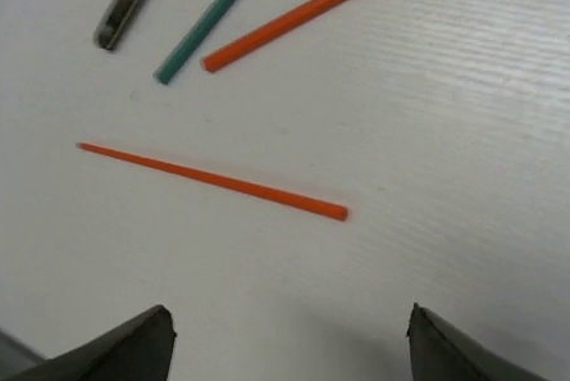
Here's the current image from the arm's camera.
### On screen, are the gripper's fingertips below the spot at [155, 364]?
No

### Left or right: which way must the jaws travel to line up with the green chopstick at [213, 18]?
Left

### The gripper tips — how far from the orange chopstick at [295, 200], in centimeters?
Approx. 12.2 cm

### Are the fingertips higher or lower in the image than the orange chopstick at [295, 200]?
Lower

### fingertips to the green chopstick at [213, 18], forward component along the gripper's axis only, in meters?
Approx. 0.187 m

